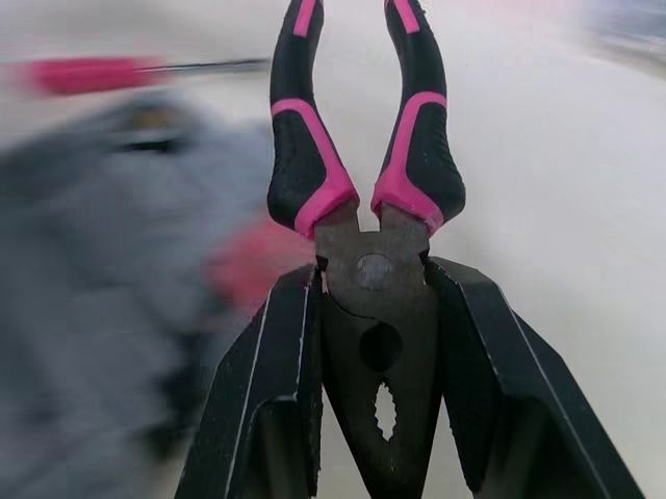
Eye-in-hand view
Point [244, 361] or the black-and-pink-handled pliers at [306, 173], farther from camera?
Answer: black-and-pink-handled pliers at [306, 173]
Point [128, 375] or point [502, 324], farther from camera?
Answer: point [128, 375]
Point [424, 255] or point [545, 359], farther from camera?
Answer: point [424, 255]
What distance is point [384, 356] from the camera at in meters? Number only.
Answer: 0.081
